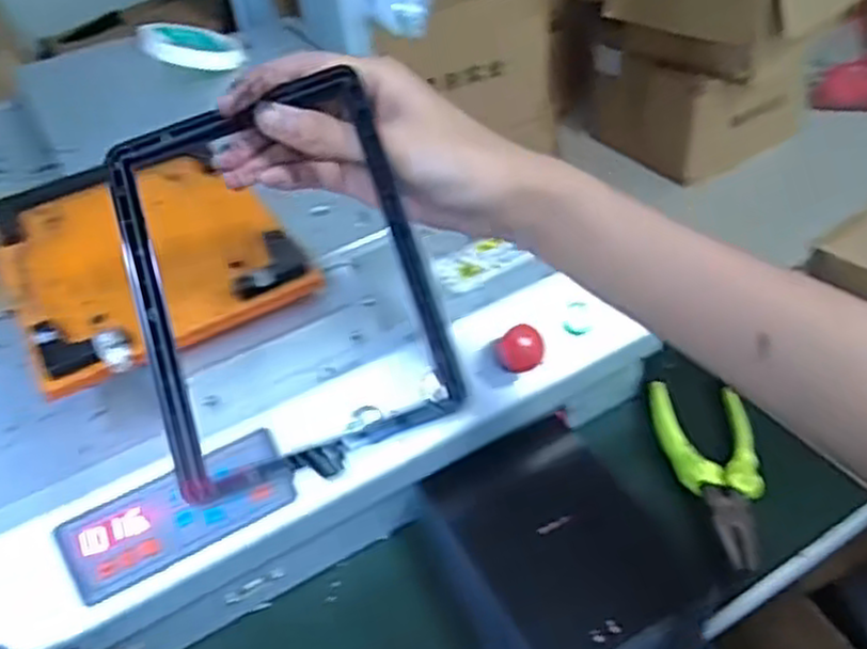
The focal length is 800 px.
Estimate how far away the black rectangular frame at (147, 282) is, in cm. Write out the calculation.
Edges: (211, 111), (333, 477)
Physical size across the line of sight ≈ 16.0 cm
Size in pixels = √((333 − 211)² + (477 − 111)²) = 386 px
Distance = focal length × physical size ÷ size in pixels = 800 × 16.0 ÷ 386 = 33.2 cm
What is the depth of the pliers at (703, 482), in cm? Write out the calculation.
Edges: (651, 381), (753, 571)
Physical size across the line of sight ≈ 13.7 cm
Size in pixels = √((753 − 651)² + (571 − 381)²) = 216 px
Distance = focal length × physical size ÷ size in pixels = 800 × 13.7 ÷ 216 = 50.7 cm
